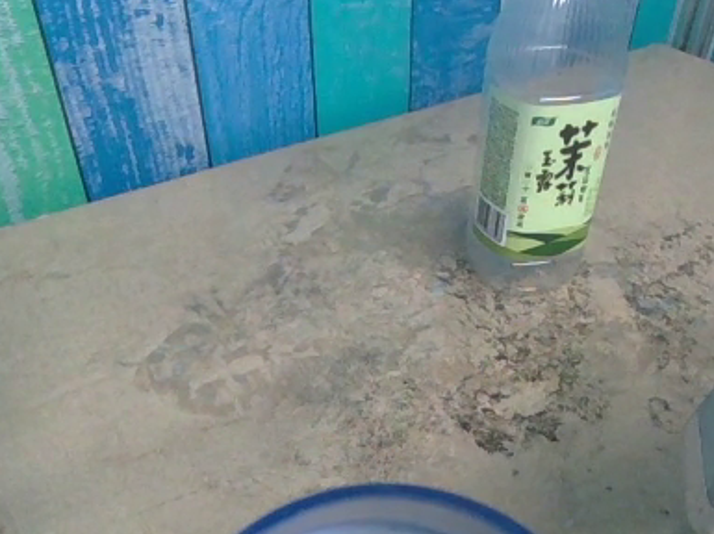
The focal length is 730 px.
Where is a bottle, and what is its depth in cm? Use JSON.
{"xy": [557, 62], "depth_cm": 33.1}
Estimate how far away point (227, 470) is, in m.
0.325
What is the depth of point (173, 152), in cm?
53.5
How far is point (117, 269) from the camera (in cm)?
43.9
